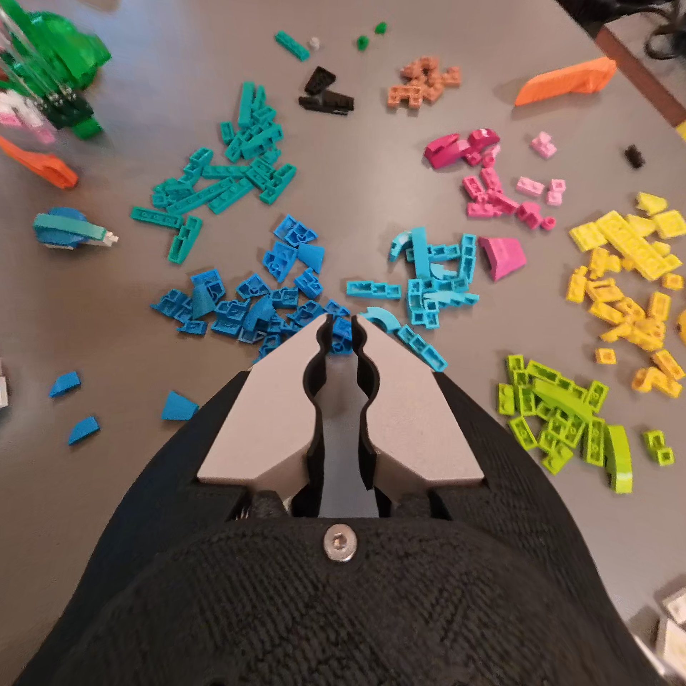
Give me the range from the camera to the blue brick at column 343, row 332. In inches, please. 6.6 in
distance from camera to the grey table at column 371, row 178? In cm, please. 19.8 cm
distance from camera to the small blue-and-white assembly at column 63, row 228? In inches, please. 6.7 in
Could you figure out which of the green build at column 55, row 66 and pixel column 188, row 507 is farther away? the green build at column 55, row 66
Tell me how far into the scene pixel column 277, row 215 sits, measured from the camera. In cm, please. 19.0 cm
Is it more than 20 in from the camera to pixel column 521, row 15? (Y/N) N
